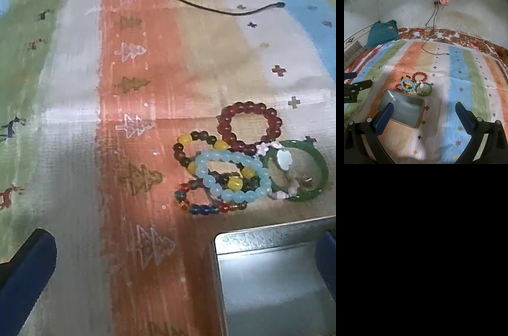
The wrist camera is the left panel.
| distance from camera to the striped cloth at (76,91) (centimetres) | 35.8 |
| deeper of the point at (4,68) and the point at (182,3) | point at (182,3) |
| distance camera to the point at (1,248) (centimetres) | 26.1 |
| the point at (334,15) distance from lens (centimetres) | 47.3 |
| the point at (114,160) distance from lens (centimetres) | 31.2 |
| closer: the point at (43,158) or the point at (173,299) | point at (173,299) |
